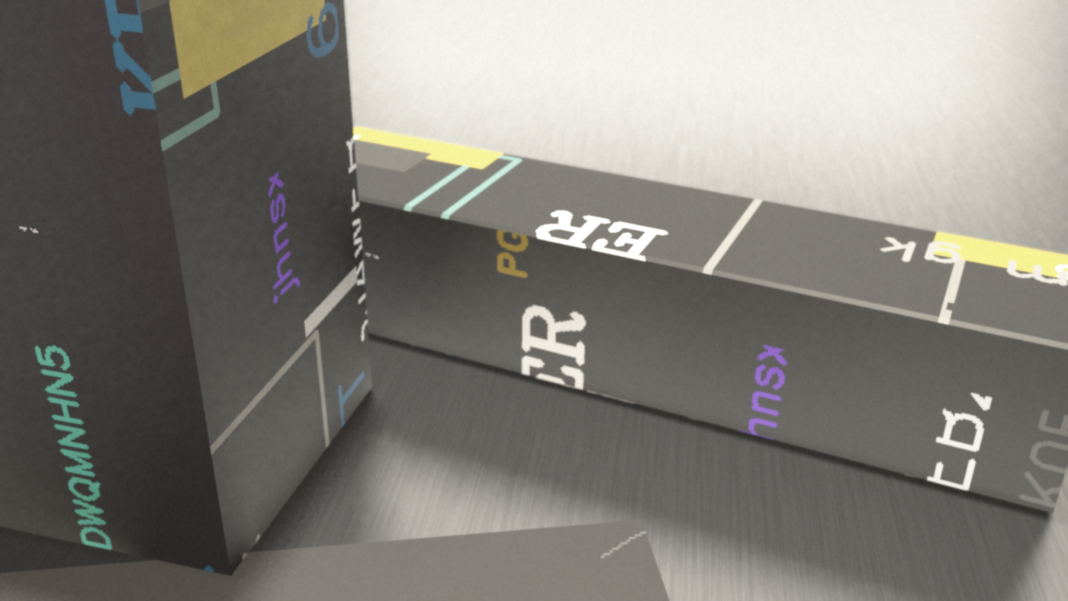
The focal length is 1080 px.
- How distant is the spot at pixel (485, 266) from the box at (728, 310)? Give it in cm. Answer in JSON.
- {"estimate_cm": 5.7}
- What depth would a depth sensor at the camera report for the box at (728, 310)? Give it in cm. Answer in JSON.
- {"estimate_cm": 22.4}
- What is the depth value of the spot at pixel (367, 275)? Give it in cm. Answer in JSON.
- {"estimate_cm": 26.2}
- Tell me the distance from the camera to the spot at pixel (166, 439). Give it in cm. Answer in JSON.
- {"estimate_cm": 18.2}
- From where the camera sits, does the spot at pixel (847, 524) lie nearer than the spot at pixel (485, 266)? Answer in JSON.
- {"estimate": true}
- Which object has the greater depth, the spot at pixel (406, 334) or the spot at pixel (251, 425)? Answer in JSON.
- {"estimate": "spot at pixel (406, 334)"}
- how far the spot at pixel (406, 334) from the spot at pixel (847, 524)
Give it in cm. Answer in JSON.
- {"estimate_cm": 11.3}
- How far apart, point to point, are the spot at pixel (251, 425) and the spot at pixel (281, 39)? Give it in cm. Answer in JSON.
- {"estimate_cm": 6.8}
